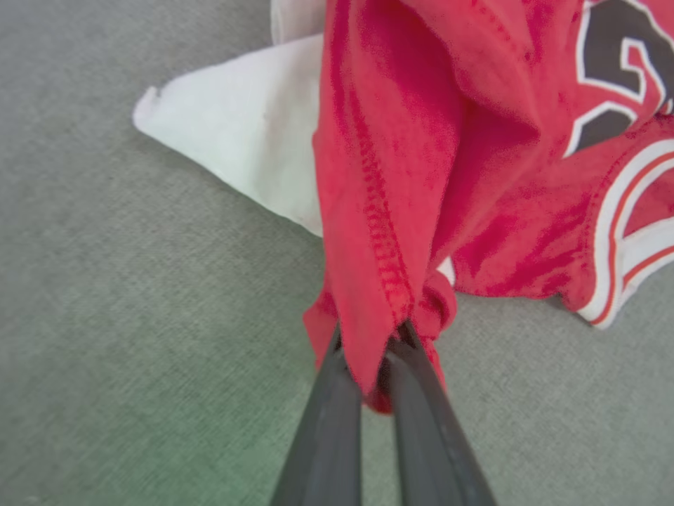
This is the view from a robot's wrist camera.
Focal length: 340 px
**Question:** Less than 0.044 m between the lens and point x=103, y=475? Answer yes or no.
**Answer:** no

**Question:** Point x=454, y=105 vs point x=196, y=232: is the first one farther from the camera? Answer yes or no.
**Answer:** no

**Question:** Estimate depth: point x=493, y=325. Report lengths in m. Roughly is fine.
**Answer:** Somewhere near 0.13 m.

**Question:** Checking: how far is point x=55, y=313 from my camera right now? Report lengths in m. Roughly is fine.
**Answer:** Point x=55, y=313 sits about 0.12 m away.

